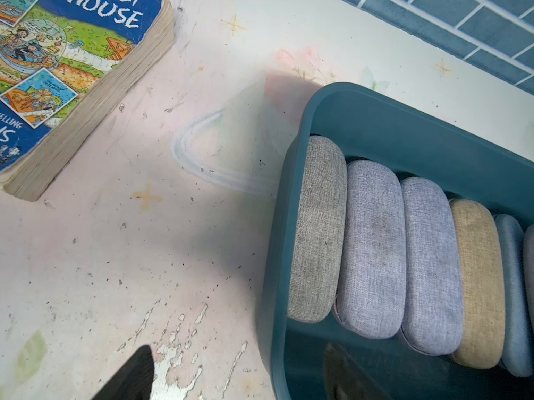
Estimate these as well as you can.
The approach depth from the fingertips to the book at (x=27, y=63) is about 14.3cm.
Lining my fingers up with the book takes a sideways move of 16.0cm left.
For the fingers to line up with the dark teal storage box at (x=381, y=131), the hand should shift 13.7cm right.
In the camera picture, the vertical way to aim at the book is up.
